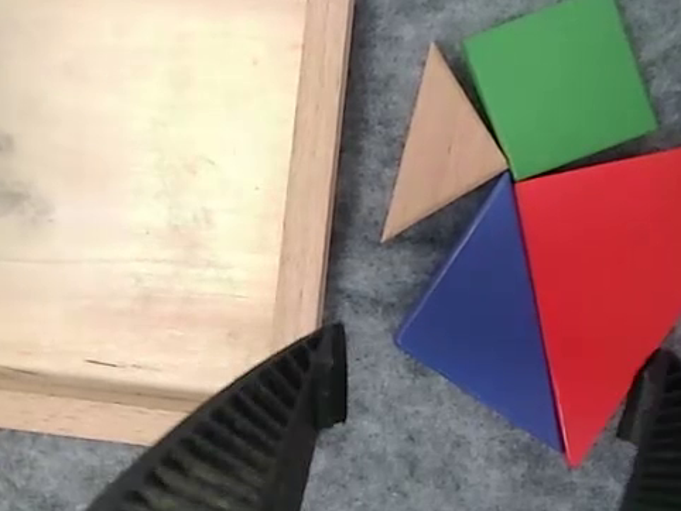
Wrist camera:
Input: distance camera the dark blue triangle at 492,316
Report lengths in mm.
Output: Roughly 147 mm
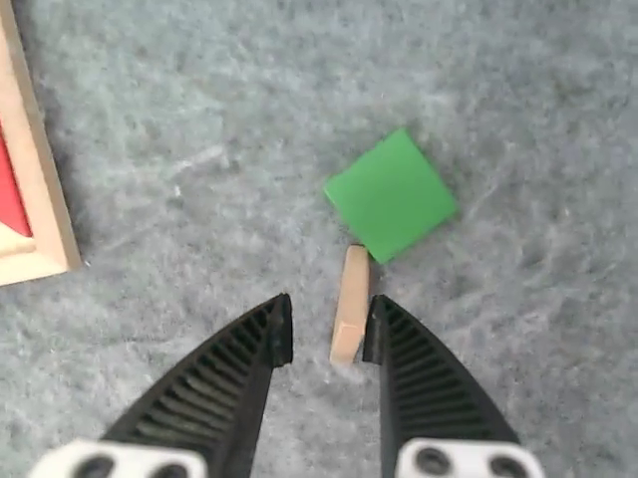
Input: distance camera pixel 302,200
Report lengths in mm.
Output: Roughly 172 mm
